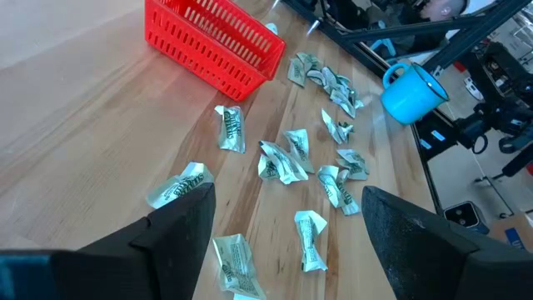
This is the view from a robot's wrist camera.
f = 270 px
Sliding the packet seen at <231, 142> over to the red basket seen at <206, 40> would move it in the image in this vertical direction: up.
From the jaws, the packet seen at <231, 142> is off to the left as seen in the photo.
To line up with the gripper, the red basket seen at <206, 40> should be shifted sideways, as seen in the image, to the right.
